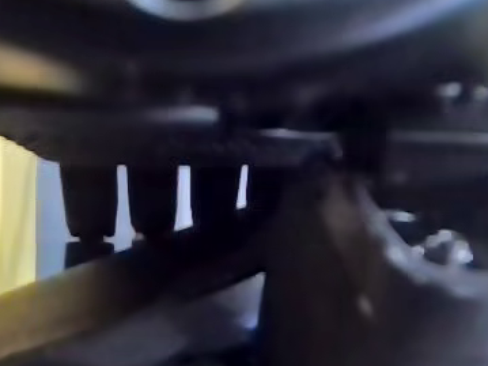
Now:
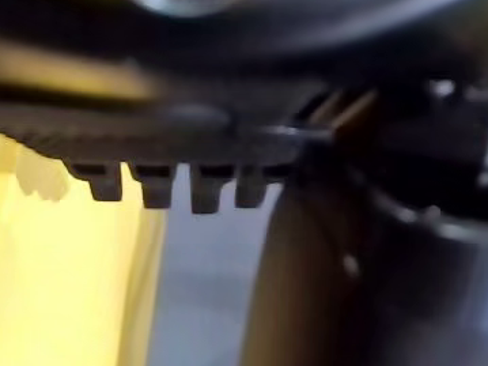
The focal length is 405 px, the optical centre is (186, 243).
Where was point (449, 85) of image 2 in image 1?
on the gripper
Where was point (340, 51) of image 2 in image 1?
on the gripper
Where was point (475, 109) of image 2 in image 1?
on the gripper
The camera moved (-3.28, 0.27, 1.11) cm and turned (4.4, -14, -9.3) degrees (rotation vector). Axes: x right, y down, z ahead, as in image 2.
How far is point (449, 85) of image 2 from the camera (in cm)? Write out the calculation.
In image 1: it moves with the camera, so can't triangulate
Depth: about 5.5 cm
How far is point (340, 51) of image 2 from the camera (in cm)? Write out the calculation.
In image 1: it moves with the camera, so can't triangulate
Depth: about 4.8 cm
